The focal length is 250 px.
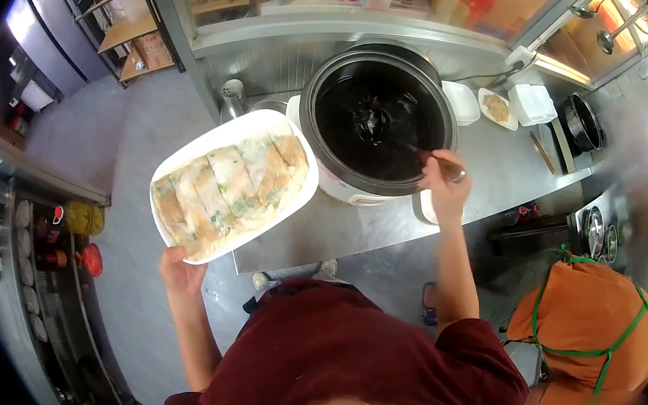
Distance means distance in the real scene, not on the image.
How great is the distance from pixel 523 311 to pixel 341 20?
39.48 inches

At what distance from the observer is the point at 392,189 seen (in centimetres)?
41.7

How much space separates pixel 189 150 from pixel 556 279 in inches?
36.83

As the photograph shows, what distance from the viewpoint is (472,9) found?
1195mm

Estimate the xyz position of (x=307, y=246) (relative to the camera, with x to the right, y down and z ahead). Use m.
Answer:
(-0.045, 0.114, 0.640)

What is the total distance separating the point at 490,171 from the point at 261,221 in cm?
84.5

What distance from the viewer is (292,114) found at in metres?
0.45

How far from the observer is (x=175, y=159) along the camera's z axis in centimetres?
30.2

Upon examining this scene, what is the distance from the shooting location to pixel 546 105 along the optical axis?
29.19 inches

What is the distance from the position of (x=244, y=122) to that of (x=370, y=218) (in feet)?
1.51

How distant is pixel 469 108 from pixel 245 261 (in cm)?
85.0

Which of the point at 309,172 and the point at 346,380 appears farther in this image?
the point at 309,172

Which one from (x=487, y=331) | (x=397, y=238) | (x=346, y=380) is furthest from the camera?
(x=397, y=238)

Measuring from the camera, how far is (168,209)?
11.14 inches

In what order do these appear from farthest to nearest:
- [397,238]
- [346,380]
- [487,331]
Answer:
[397,238], [487,331], [346,380]

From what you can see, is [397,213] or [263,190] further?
[397,213]

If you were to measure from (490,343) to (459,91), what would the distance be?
0.79m

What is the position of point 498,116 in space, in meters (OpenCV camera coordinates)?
(0.705, -0.343, 0.790)

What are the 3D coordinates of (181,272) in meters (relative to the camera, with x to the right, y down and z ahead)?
(-0.196, 0.097, 0.291)

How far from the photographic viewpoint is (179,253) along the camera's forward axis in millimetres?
271

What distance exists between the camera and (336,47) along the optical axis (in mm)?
570

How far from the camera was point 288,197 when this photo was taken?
1.033 ft
